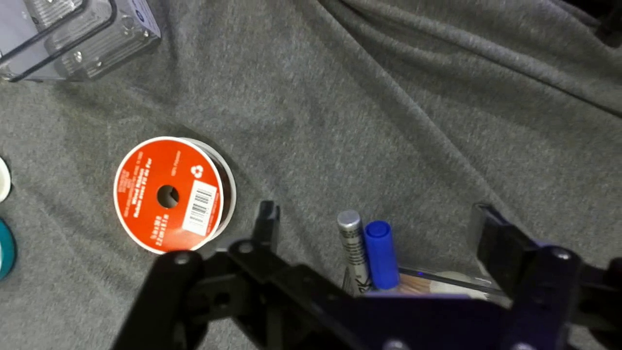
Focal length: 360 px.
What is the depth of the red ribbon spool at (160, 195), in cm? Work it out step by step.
Real span ~ 10.6 cm
Edge pixels: (114, 201), (236, 186)
Span in the image = sqrt((236 - 114)**2 + (201 - 186)**2) = 123 px
Depth = focal length * real span / span in the image = 360 * 10.6 / 123 = 31.0 cm
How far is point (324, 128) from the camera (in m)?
0.30
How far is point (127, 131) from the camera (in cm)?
33.4
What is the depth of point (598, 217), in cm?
28.1
